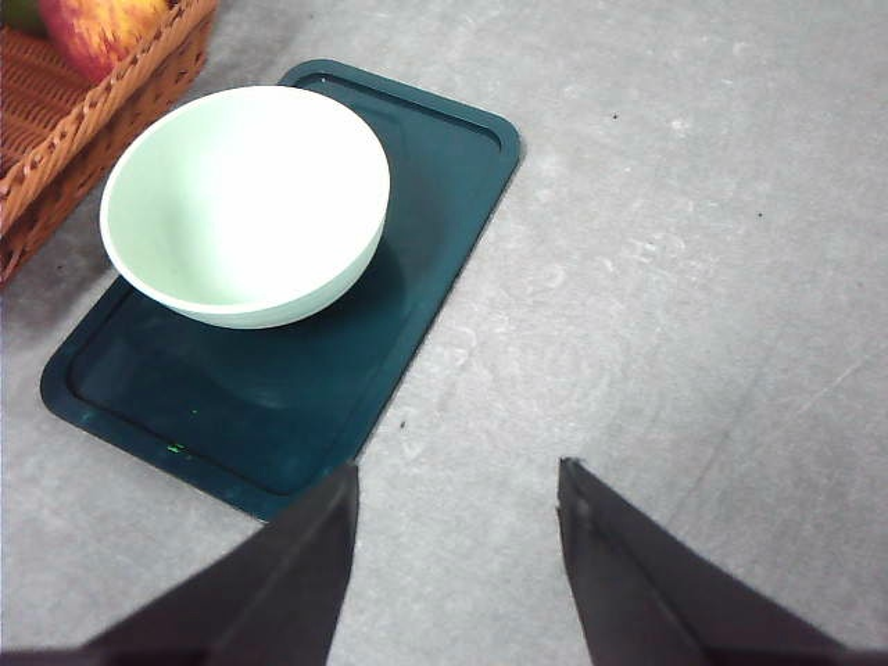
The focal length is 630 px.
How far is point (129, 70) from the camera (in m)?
0.337
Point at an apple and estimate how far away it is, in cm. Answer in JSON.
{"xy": [96, 27], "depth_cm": 34.5}
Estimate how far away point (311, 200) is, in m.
0.346
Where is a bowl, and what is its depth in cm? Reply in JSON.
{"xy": [247, 201], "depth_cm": 34.3}
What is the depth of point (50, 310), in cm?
34.0
